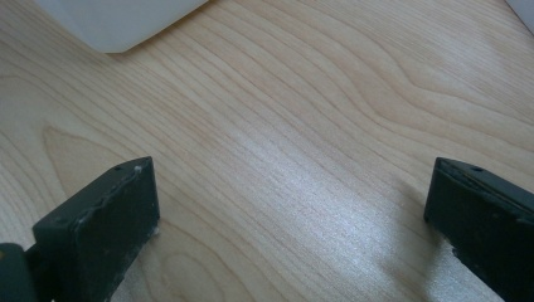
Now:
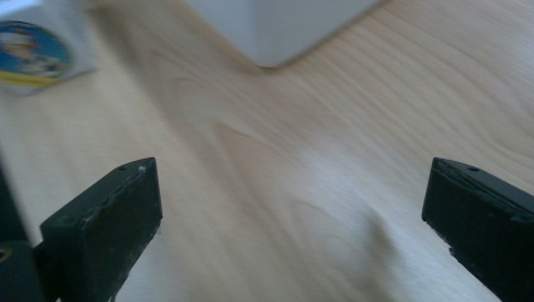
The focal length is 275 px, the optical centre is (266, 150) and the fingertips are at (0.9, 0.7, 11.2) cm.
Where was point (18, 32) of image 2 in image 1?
out of view
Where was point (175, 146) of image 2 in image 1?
out of view
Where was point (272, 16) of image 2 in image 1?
out of view
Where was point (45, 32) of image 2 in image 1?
out of view
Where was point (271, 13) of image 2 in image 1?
out of view
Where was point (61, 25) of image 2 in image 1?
out of view
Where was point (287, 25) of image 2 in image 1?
out of view
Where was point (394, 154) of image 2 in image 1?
[262, 139]
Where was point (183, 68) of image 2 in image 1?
[9, 64]
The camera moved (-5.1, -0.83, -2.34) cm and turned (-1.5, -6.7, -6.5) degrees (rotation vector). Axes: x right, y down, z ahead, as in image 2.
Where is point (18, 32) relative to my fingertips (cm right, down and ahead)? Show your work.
Match in image 1: out of view, so can't triangulate
Depth by eye ≈ 13.5 cm
Right of the camera ≈ -12.3 cm
Down from the camera ≈ -5.9 cm
Offset = (right, down, depth) − fingertips = (-12.3, -5.9, 13.5) − (0.9, 0.7, 11.2) = (-13.2, -6.6, 2.3) cm
Between the fingers? no
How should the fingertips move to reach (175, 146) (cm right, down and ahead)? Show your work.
Match in image 1: out of view, so can't triangulate
Depth by eye ≈ 14.3 cm
Right of the camera = (x − centre x) × depth / focal length = (175 − 266) × 14.3 / 275 = -4.7 cm
Down from the camera = (y − centre y) × depth / focal length = (146 − 150) × 14.3 / 275 = -0.2 cm
Offset = (right, down, depth) − fingertips = (-4.7, -0.2, 14.3) − (0.9, 0.7, 11.2) = (-5.6, -0.9, 3.1) cm
Between the fingers? no
